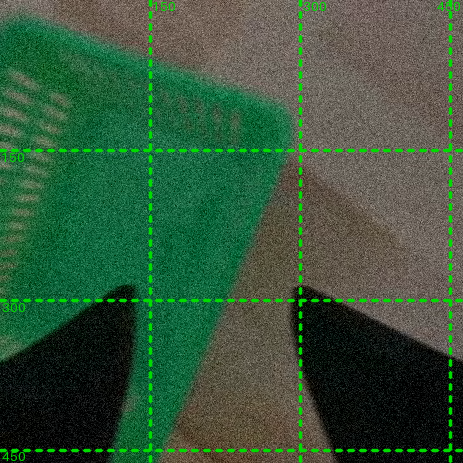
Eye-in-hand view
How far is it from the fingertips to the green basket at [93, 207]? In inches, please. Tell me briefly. The straight-line distance between the gripper tips and the green basket at [93, 207] is 4.6 in.
